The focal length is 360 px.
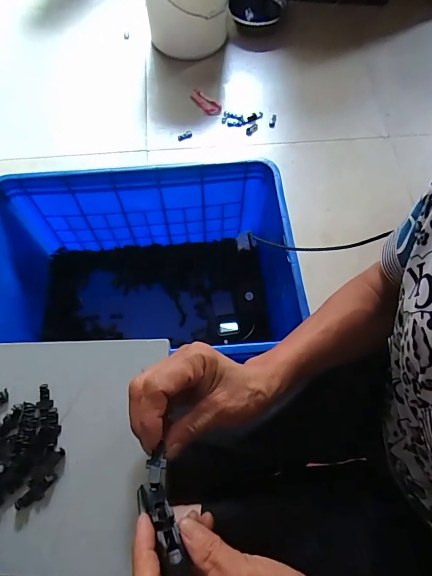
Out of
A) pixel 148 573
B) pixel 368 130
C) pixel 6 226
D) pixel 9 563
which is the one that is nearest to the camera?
pixel 148 573

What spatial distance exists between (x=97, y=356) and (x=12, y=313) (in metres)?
0.569

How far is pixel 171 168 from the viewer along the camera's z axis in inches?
30.22

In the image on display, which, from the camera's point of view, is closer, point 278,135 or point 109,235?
point 109,235

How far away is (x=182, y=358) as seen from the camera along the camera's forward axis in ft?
0.882

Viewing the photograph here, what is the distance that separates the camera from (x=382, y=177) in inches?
43.32

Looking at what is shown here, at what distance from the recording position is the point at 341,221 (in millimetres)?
1060

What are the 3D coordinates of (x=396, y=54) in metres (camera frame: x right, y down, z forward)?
(0.662, -0.857, 1.356)

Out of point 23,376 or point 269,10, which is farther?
point 269,10

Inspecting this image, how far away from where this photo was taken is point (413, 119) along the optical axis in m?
1.220

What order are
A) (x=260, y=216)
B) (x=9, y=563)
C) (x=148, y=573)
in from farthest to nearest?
1. (x=260, y=216)
2. (x=9, y=563)
3. (x=148, y=573)

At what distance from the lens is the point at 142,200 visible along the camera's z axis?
2.722 feet

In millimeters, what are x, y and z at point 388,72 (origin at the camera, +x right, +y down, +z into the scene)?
(615, -771, 1317)

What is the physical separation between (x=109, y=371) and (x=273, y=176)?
0.584 m

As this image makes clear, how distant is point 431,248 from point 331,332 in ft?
0.389

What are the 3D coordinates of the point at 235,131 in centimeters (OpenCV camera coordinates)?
(6.5, -53.0, 124.3)

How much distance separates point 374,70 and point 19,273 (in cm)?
135.7

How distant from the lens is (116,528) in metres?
0.296

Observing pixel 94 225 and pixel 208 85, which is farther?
pixel 208 85

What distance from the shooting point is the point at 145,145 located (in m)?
1.221

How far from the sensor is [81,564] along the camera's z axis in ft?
0.917

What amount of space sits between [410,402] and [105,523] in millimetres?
280

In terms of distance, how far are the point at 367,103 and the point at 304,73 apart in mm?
258
